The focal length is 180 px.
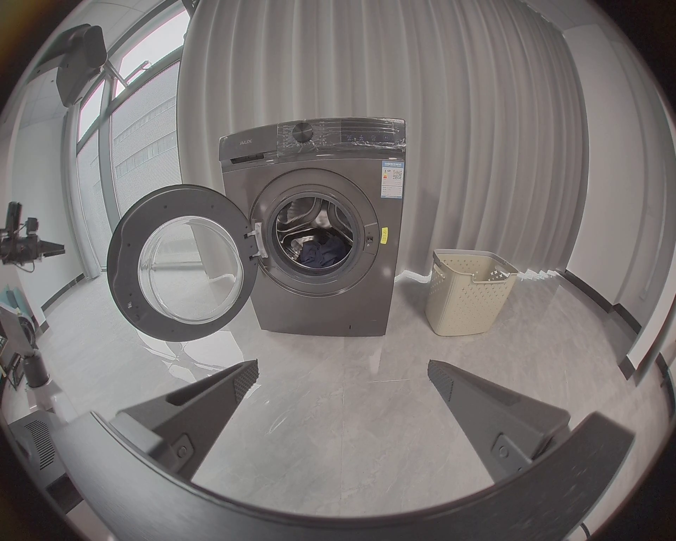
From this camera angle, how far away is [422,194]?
1060mm

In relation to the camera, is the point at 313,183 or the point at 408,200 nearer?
the point at 313,183

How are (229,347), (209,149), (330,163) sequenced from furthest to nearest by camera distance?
(209,149) > (229,347) > (330,163)

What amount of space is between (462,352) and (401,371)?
12.11 inches

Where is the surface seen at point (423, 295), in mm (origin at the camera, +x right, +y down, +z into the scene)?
(526, 163, 1083)

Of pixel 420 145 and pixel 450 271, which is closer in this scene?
pixel 450 271

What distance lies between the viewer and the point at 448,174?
37.55 inches

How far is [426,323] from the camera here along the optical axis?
86.8cm

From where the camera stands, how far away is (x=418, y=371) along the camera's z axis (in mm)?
628

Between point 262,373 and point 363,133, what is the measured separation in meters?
0.903

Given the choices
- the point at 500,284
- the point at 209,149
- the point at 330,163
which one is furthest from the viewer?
the point at 209,149

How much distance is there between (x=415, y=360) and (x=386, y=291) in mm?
326

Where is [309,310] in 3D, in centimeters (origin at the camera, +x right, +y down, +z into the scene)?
(-12.2, 16.7, 74.2)

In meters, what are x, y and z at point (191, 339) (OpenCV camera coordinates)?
(-0.459, 0.219, 0.452)

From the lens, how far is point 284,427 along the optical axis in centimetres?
45.5

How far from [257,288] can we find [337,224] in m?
0.452

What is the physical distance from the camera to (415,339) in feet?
2.558

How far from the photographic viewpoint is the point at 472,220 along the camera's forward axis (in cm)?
107.4

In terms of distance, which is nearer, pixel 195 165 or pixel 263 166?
pixel 263 166

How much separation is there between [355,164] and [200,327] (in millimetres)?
678

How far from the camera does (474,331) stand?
0.744m

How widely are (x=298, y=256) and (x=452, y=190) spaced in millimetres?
1042

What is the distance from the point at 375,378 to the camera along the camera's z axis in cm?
62.3
